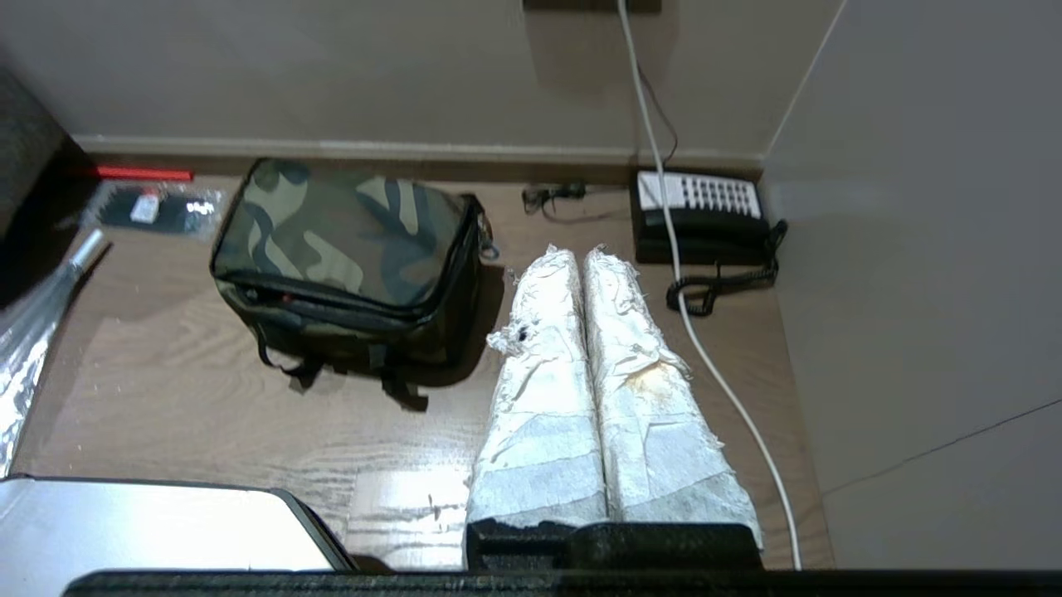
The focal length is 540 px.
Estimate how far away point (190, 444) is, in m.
0.719
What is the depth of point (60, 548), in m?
0.423
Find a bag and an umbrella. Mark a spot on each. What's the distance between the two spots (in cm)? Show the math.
Bag: at (344, 259), depth ≈ 66.0 cm
Umbrella: at (31, 317), depth ≈ 78.7 cm
Offset across the image ≈ 51.7 cm
Depth offset = 78.7 − 66.0 = 12.7 cm
Total distance = √(offset across the image² + depth offset²) = √(51.7² + 12.7²) = 53.2 cm
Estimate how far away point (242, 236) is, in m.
0.687
